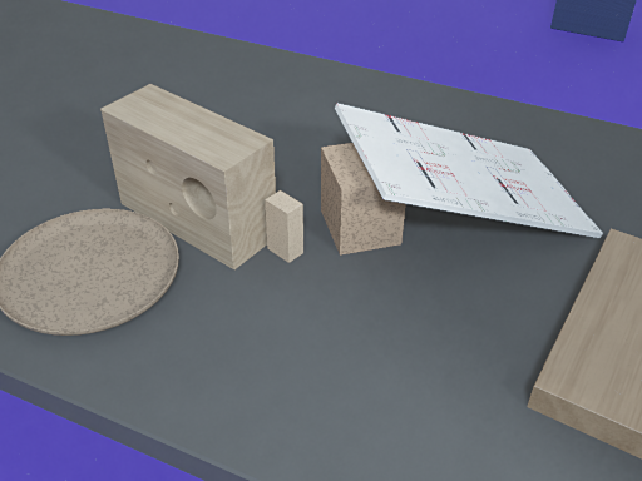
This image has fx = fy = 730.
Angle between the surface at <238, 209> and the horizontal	90 deg
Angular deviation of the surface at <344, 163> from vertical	90 deg
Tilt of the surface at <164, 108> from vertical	90 deg
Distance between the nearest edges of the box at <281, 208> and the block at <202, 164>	0.4cm
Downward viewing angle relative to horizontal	41 deg
